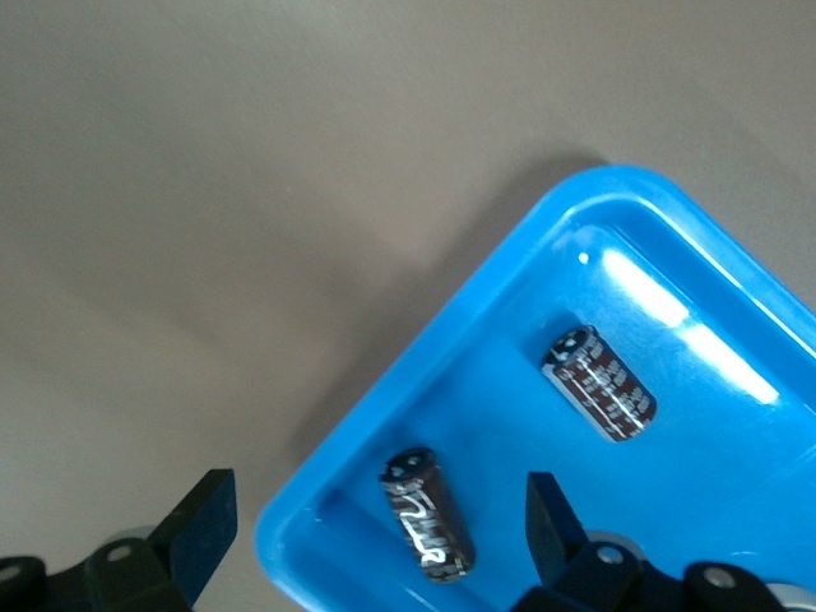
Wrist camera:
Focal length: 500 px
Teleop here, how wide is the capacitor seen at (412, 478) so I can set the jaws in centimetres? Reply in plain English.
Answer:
The capacitor seen at (412, 478) measures 3 cm across.
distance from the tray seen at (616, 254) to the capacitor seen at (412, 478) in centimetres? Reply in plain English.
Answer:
The Euclidean distance from the tray seen at (616, 254) to the capacitor seen at (412, 478) measures 14 cm.
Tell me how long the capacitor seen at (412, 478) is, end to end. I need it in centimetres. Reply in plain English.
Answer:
The estimate for the length of the capacitor seen at (412, 478) is 7 cm.
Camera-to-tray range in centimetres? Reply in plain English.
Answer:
The camera sees the tray at a depth of 22 cm.
